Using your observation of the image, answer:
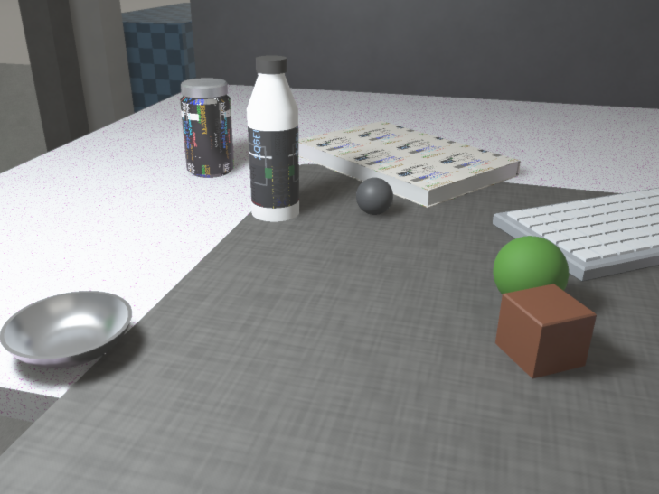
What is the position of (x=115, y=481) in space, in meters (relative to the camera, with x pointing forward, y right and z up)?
(0.326, -0.114, -0.125)

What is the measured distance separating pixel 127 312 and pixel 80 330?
4.1 cm

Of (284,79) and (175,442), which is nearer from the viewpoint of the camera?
(175,442)

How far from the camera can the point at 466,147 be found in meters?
0.812

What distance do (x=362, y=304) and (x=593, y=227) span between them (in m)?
0.259

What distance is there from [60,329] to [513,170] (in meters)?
0.555

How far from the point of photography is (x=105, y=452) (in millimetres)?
345

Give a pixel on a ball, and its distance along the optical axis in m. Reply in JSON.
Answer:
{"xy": [530, 265], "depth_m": 0.457}

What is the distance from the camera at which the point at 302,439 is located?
0.355m

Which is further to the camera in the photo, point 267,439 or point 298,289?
point 298,289

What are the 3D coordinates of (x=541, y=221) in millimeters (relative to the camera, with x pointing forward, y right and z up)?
(604, 210, 25)

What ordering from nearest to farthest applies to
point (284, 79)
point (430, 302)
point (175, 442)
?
1. point (175, 442)
2. point (430, 302)
3. point (284, 79)

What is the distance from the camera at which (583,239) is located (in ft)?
1.852

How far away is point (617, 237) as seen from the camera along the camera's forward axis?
57.1cm

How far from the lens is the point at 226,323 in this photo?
463mm

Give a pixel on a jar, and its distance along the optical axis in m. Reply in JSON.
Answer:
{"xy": [207, 127], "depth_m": 0.725}

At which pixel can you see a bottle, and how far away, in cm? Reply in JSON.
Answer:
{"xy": [273, 143], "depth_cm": 60.0}

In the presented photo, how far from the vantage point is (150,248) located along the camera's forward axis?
578 mm

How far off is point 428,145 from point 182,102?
32.5 centimetres

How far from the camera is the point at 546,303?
0.411 meters

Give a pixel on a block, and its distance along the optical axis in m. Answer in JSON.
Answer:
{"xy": [544, 330], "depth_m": 0.390}
